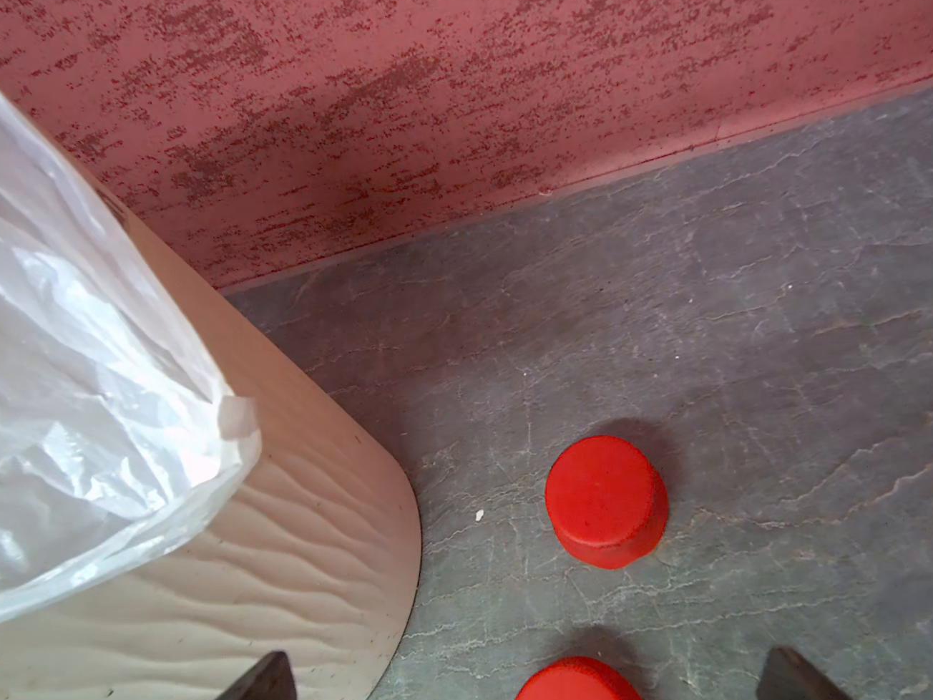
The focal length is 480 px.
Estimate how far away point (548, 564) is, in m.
0.30
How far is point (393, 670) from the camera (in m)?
0.30
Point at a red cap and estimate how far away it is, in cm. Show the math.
Pixel: (604, 488)
Edges: (553, 530), (657, 473)
Size in the image = √((657 − 553)² + (530 − 473)²) = 119 px
True size ≈ 6.5 cm
Depth = focal length × true size / size in the image = 480 × 6.5 / 119 = 26.2 cm
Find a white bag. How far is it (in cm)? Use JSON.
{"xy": [51, 434], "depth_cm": 11.1}
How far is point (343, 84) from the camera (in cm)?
40.2
